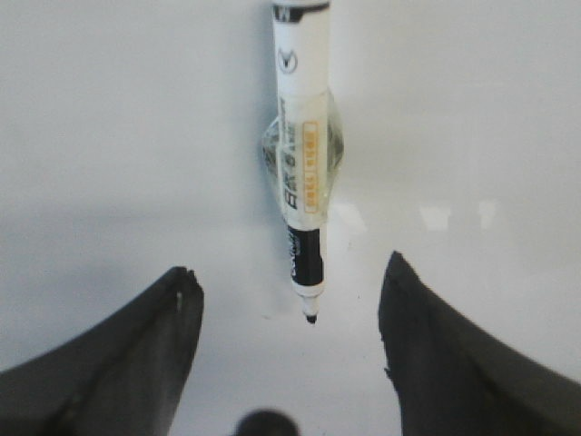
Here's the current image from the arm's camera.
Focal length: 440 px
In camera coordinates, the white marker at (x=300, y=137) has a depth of 15 cm.
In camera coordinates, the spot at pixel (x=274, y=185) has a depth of 18 cm.
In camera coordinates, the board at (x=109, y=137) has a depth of 17 cm.
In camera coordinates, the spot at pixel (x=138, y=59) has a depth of 15 cm.
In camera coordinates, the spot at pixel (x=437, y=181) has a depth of 18 cm.
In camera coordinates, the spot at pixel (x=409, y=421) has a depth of 10 cm.
